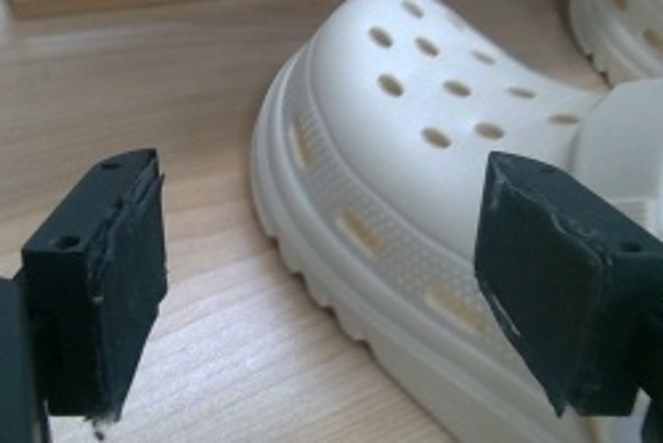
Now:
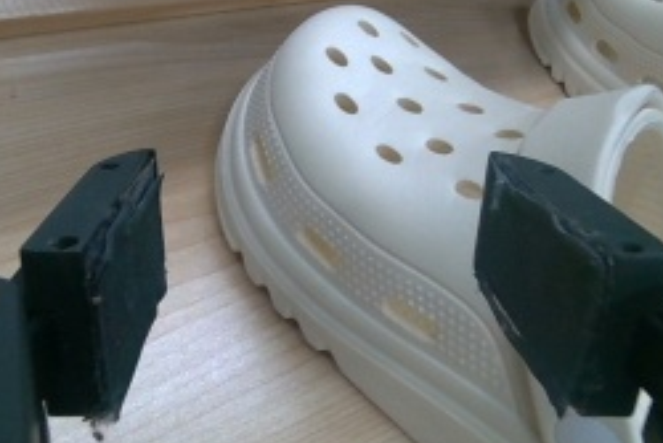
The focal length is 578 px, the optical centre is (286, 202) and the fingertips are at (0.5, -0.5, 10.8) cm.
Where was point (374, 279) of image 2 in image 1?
[418, 268]
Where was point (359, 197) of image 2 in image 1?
[403, 182]
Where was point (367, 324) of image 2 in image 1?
[408, 314]
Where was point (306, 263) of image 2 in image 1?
[345, 250]
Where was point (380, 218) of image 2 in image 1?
[425, 204]
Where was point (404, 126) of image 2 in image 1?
[452, 109]
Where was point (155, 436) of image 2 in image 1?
[189, 423]
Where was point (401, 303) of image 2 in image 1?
[446, 293]
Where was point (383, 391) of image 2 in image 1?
[423, 384]
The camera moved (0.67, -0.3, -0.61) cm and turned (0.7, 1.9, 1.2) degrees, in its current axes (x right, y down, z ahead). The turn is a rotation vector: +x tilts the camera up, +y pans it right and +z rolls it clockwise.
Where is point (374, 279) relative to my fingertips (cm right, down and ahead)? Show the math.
Match in image 1: (418, 268)
Lens distortion: small
Corrected for the turn = (418, 268) rotated by (-0.7, -1.9, -1.2) degrees = (400, 272)
Disparity in x = 400 - 374 = 26 px
Pixels from centre = 400 - 286 = 114 px
Depth = (focal length * move right - pixels from centre * move ahead) / disparity = (578 * 0.67 - 114 * (-0.61)) / 26 = (387.26 - (-69.54)) / 26 = 456.8 / 26 = 17.6 cm
Right of the camera = (x - centre x) * depth / focal length = (374 - 286) * 17.6 / 578 = 2.7 cm
Down from the camera = (y - centre y) * depth / focal length = (279 - 202) * 17.6 / 578 = 2.3 cm
Offset = (right, down, depth) - fingertips = (2.7, 2.3, 17.6) - (0.5, -0.5, 10.8) = (2.2, 2.8, 6.8) cm
Between the fingers? no
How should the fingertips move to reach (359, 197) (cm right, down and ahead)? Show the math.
Match in image 1: (403, 182)
Lens distortion: small
Corrected for the turn = (403, 182) rotated by (-0.7, -1.9, -1.2) degrees = (383, 187)
Disparity in x = 383 - 359 = 24 px
Pixels from centre = 383 - 286 = 97 px
Depth = (focal length * move right - pixels from centre * move ahead) / disparity = (578 * 0.67 - 97 * (-0.61)) / 24 = (387.26 - (-59.17)) / 24 = 446.43 / 24 = 18.6 cm
Right of the camera = (x - centre x) * depth / focal length = (359 - 286) * 18.6 / 578 = 2.3 cm
Down from the camera = (y - centre y) * depth / focal length = (197 - 202) * 18.6 / 578 = -0.2 cm
Offset = (right, down, depth) - fingertips = (2.3, -0.2, 18.6) - (0.5, -0.5, 10.8) = (1.8, 0.3, 7.8) cm
Between the fingers? no
